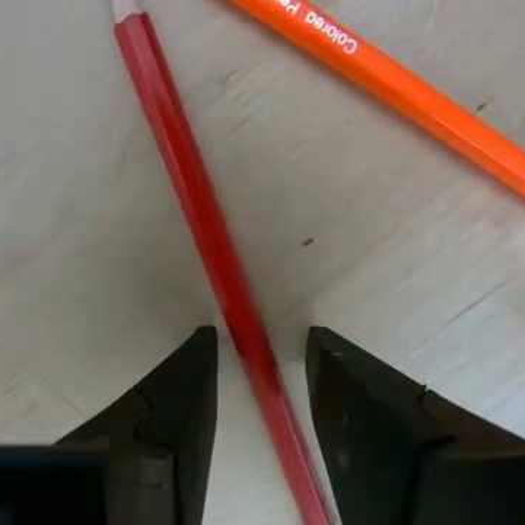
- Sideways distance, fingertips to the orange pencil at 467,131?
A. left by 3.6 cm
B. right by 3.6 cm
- B.
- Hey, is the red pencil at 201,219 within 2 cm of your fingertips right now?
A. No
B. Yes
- A.
